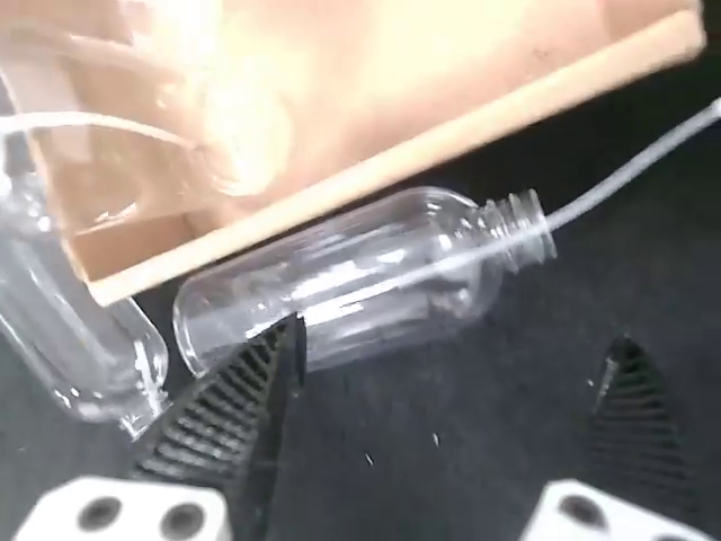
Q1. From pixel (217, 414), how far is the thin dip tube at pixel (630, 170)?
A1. about 12.6 cm

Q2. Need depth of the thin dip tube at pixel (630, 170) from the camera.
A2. about 14.4 cm

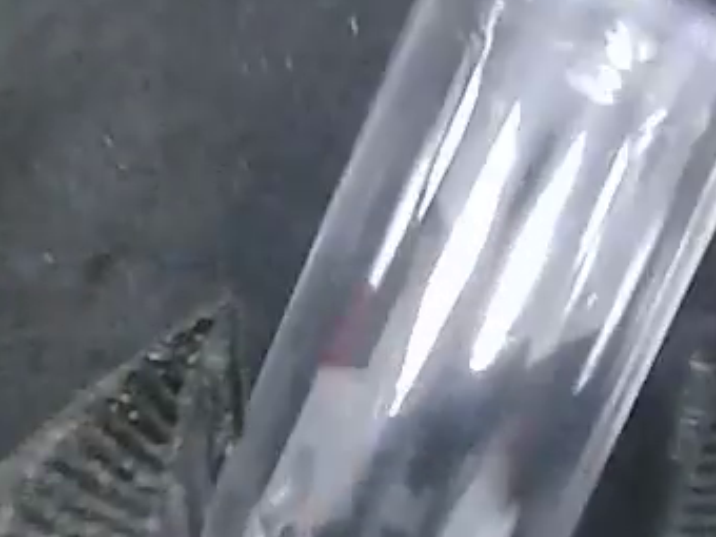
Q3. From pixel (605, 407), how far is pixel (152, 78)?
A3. about 7.8 cm

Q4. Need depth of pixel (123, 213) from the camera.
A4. about 14.2 cm

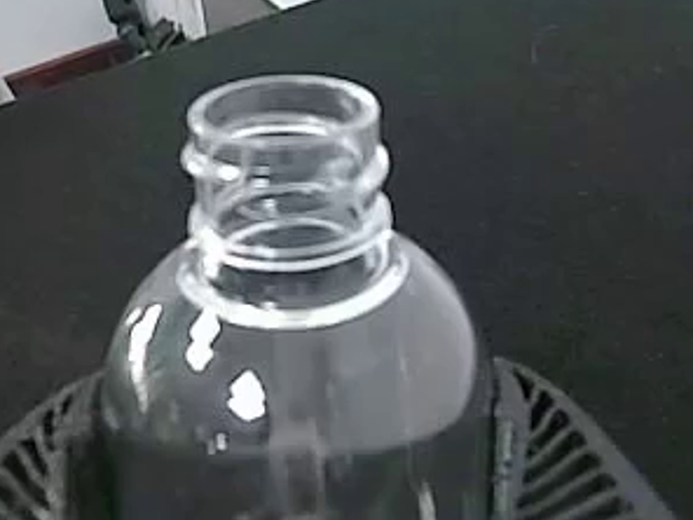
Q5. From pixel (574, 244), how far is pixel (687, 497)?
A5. about 9.6 cm

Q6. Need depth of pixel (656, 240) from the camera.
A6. about 33.9 cm

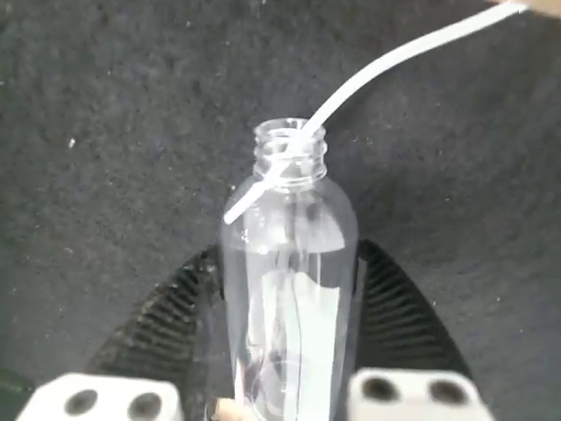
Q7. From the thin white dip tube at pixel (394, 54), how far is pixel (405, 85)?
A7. about 0.9 cm

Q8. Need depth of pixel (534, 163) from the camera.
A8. about 12.4 cm

